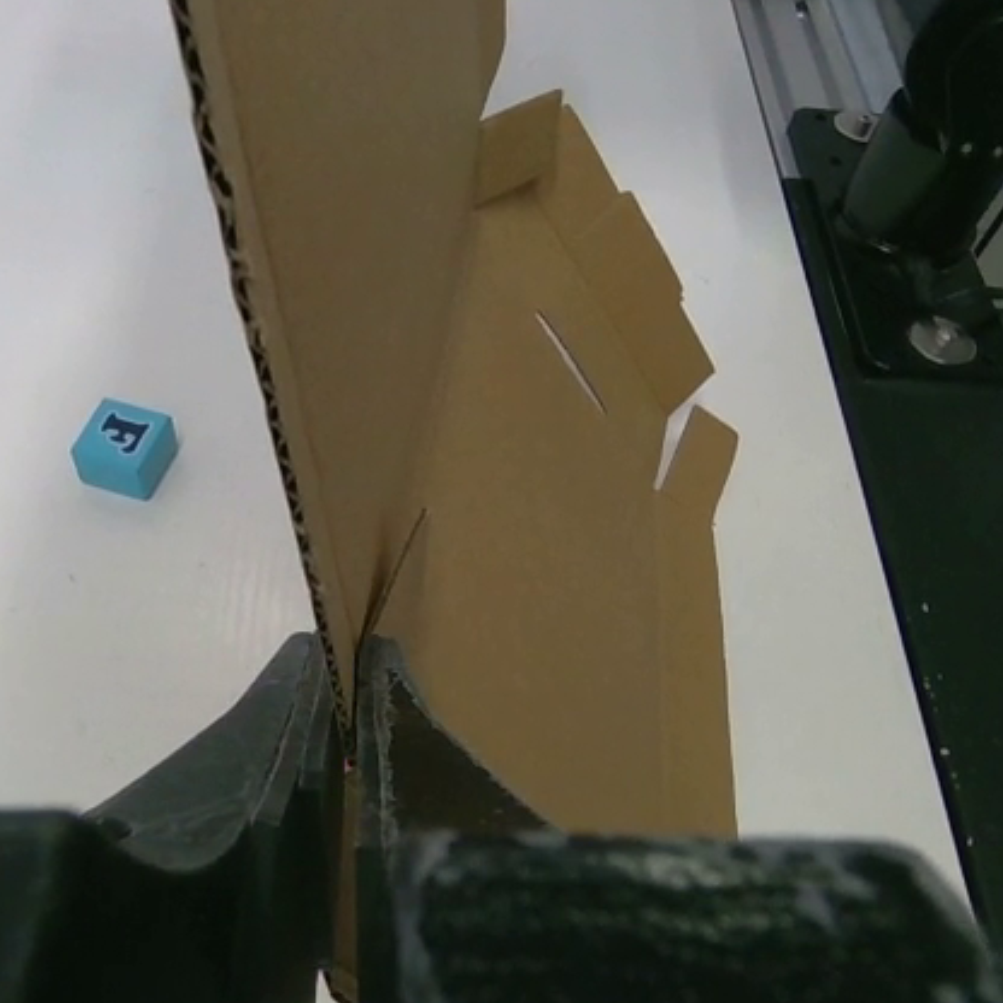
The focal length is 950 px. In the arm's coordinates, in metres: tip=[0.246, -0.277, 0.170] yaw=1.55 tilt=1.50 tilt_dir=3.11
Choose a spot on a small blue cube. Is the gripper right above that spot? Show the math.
Small blue cube: at (124, 449)
Where the gripper would land: (352, 649)
Error right in the picture: about -0.088 m
Error up in the picture: about 0.157 m
Picture right, in the arm's axes = (cos(yaw), sin(yaw)) = (cos(1.55), sin(1.55)) = (0.021, 1.000)
Picture up, in the arm's axes = (-sin(yaw), cos(yaw)) = (-1.000, 0.021)
Move = error right * picture right + error up * picture up = -0.088 * (0.021, 1.000) + 0.157 * (-1.000, 0.021) = (-0.159, -0.085) m
New position = tip + move = (0.246, -0.277) + (-0.159, -0.085) = (0.087, -0.362) m
Length of the move = sqrt((-0.159)^2 + (-0.085)^2) = 0.180 m
Lined up (within 0.02 m)? 0.180 >= 0.02, so no
